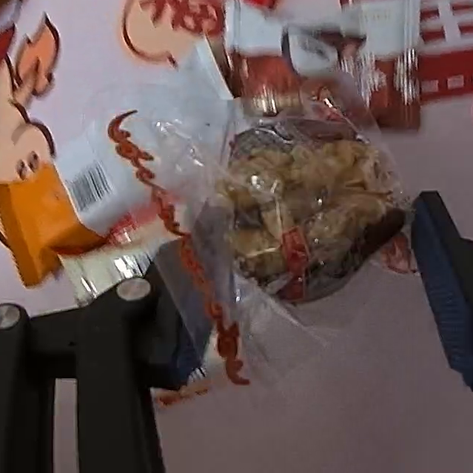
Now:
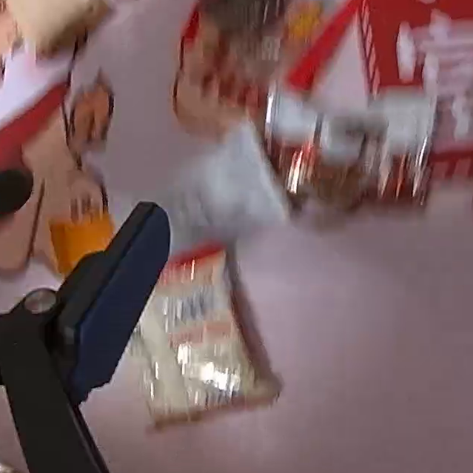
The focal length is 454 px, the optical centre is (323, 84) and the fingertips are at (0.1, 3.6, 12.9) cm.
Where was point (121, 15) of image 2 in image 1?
out of view
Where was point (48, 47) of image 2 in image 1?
out of view
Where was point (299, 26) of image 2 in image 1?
out of view
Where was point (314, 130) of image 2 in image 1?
[280, 44]
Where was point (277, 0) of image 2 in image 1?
out of view
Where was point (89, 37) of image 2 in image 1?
out of view
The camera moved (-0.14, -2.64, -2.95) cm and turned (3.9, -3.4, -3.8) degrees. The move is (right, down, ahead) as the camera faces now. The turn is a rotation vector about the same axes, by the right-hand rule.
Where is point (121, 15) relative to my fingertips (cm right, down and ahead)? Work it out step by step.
Match in image 1: out of view, so can't triangulate
Depth ≈ 27.7 cm
Right of the camera ≈ -13.3 cm
Down from the camera ≈ -4.5 cm
From the fingertips = (right, down, depth) − fingertips = (-13.3, -4.5, 27.7) − (0.1, 3.6, 12.9) = (-13.4, -8.1, 14.8) cm
Between the fingers? no
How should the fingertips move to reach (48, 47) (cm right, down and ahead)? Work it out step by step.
Match in image 1: out of view, so can't triangulate
Depth ≈ 26.2 cm
Right of the camera ≈ -18.3 cm
Down from the camera ≈ -2.4 cm
From the fingertips = (right, down, depth) − fingertips = (-18.3, -2.4, 26.2) − (0.1, 3.6, 12.9) = (-18.4, -6.0, 13.3) cm
Between the fingers? no
